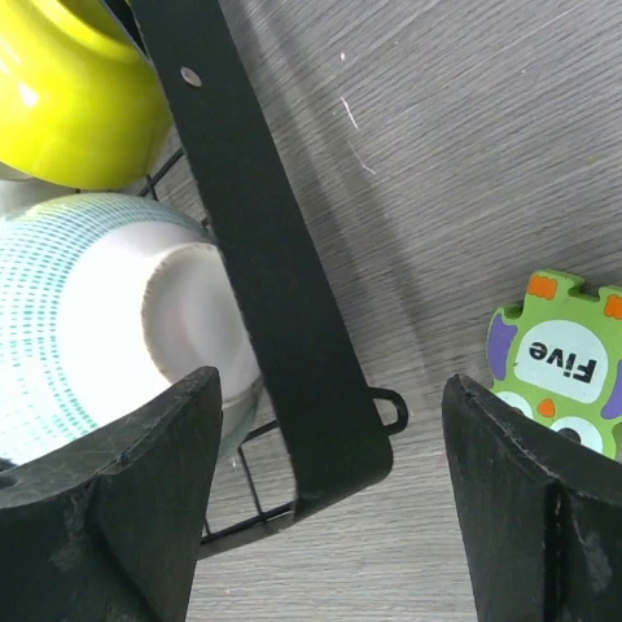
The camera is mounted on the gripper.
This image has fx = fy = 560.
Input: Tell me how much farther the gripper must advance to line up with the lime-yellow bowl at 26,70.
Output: ~10.7 centimeters.
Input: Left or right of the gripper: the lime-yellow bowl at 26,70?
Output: Left.
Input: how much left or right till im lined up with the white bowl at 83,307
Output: Left: 6.8 centimeters.
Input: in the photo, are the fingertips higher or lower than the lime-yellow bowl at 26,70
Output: Lower.
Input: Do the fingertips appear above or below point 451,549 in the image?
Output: Above.
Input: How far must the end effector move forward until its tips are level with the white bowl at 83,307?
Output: ~1.8 centimeters.
